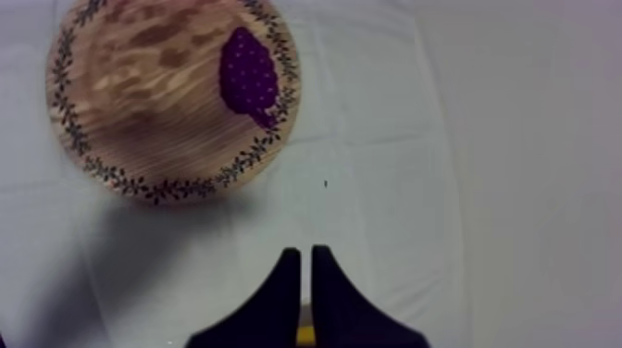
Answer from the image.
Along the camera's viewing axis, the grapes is 369 millimetres out.
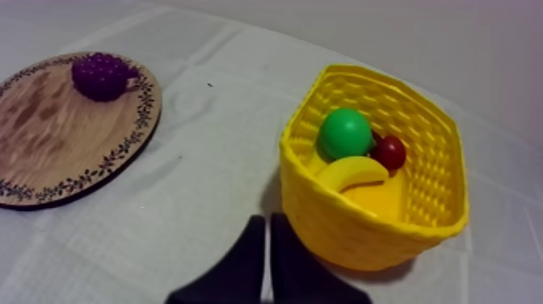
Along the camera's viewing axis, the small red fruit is 371 millimetres out.
